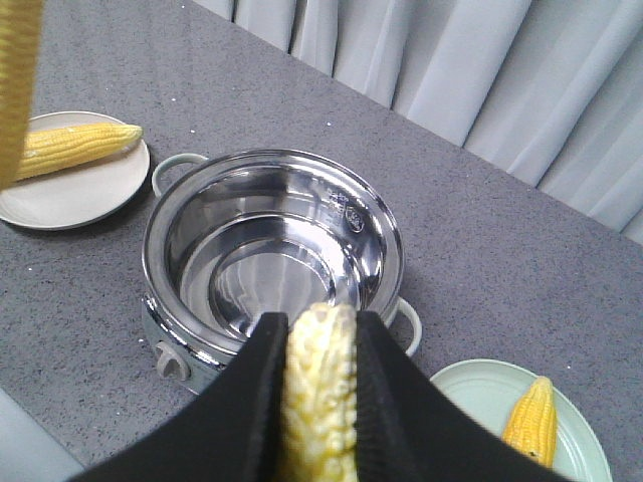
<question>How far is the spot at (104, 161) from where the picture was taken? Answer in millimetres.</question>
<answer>approx. 638 mm</answer>
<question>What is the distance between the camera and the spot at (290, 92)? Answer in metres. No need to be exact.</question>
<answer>approx. 0.79 m</answer>
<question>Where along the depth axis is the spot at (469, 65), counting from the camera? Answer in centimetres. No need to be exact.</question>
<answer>approx. 67 cm</answer>
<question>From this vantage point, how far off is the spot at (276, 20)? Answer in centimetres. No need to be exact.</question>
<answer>approx. 83 cm</answer>
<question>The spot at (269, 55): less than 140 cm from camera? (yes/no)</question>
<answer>yes</answer>
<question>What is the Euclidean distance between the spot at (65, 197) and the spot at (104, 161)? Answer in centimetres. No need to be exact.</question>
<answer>approx. 7 cm</answer>
